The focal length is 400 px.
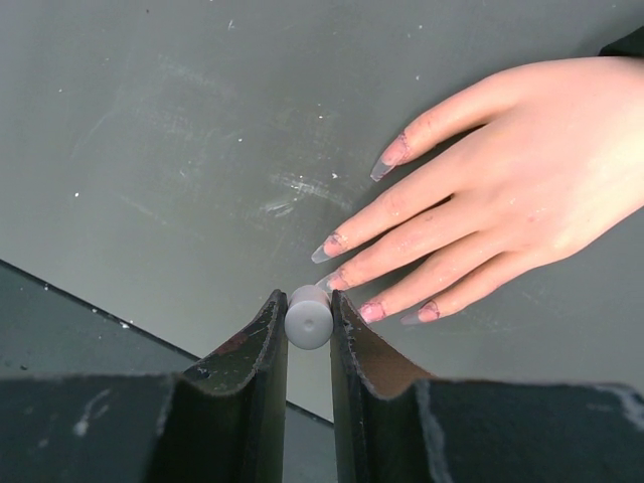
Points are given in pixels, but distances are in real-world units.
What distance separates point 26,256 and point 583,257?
0.323 metres

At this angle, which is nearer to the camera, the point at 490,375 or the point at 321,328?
the point at 321,328

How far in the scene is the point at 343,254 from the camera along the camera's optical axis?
215 millimetres

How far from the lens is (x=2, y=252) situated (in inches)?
9.74

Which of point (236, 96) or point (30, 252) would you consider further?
point (30, 252)

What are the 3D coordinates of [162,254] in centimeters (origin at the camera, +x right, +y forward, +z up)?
(-9.4, 23.2, -0.5)

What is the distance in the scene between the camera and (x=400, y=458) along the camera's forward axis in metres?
0.030

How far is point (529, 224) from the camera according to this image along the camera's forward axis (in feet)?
0.544

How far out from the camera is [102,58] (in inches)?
8.55

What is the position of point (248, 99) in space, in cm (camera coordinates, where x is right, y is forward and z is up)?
(-3.9, 21.0, 7.8)

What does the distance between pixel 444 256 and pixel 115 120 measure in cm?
19.4

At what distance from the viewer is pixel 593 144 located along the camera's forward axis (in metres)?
0.153

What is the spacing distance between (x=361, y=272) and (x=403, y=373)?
121mm

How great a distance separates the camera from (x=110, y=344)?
0.805 feet

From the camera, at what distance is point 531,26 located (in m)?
0.185

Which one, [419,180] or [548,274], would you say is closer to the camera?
[419,180]

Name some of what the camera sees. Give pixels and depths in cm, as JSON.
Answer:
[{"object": "grey polish cap", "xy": [309, 317], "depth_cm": 11.9}]

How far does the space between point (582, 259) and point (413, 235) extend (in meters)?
0.094
